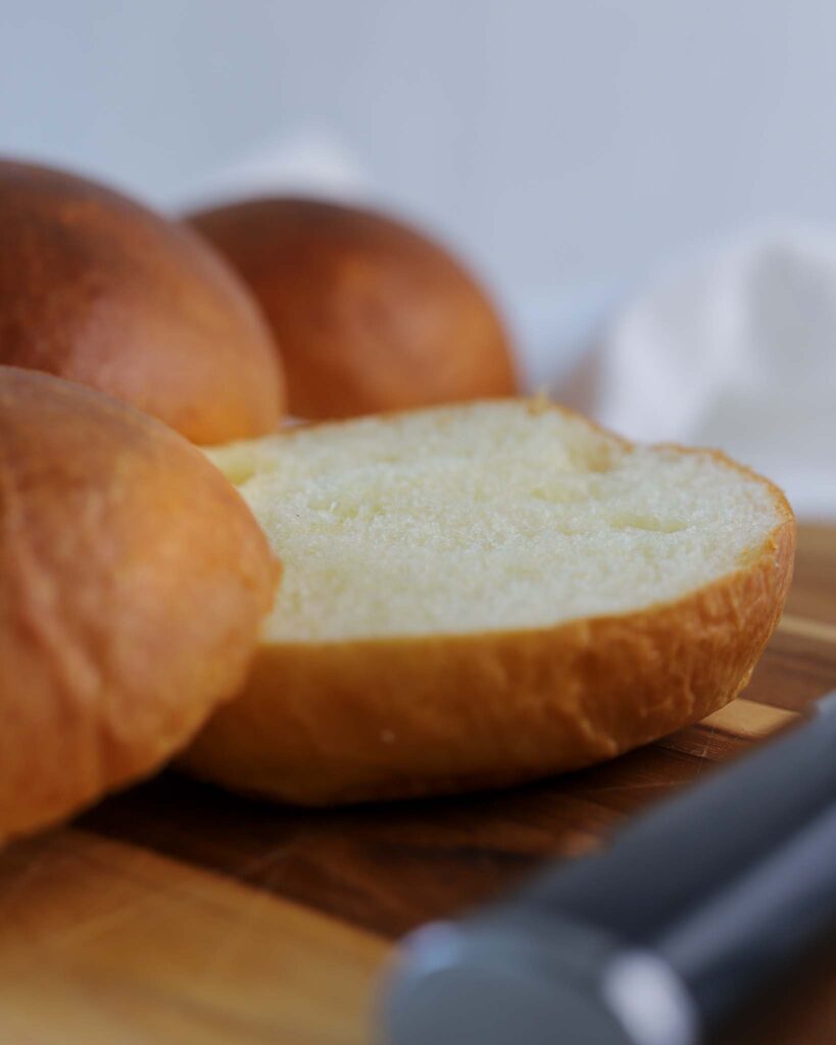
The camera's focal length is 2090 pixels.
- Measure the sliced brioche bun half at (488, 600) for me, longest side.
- Approximately 8.3 cm
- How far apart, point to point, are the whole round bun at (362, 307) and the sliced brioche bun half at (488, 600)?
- Approximately 19.9 cm
